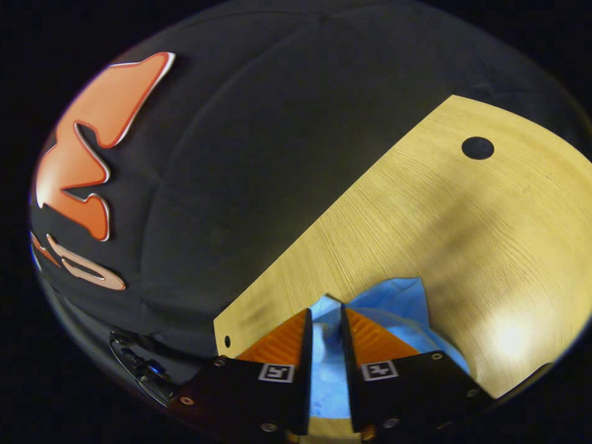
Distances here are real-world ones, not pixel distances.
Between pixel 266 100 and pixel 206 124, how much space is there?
0.260 ft

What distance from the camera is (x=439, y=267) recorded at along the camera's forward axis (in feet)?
0.582

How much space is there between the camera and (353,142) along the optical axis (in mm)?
276

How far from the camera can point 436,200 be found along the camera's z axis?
21.2 centimetres

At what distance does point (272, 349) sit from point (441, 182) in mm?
283

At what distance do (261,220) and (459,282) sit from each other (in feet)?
1.034

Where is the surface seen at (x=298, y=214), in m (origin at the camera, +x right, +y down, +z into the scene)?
(0.004, -0.016, 0.359)

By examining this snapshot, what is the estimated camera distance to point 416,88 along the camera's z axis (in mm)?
210

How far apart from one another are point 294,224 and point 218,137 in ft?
0.744

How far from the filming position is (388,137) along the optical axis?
0.931 feet

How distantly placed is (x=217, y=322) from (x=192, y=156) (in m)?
0.645

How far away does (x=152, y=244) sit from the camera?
0.299 metres

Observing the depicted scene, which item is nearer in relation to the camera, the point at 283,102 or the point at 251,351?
the point at 251,351

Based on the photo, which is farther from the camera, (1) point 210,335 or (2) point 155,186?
(1) point 210,335

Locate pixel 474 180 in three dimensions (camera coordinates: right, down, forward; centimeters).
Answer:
(22.5, -6.3, 17.2)

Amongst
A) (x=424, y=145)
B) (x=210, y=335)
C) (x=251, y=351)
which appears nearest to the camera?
(x=251, y=351)

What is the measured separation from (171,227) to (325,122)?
0.301m

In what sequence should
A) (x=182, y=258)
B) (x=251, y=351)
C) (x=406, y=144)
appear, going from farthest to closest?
1. (x=182, y=258)
2. (x=406, y=144)
3. (x=251, y=351)

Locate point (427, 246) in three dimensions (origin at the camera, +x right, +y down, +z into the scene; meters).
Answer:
(0.158, 0.034, 0.200)

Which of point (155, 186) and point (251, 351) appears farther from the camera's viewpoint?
point (155, 186)

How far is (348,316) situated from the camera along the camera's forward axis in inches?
4.74

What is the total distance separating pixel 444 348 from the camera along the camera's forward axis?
0.114m

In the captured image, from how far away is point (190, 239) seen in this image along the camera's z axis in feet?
1.062
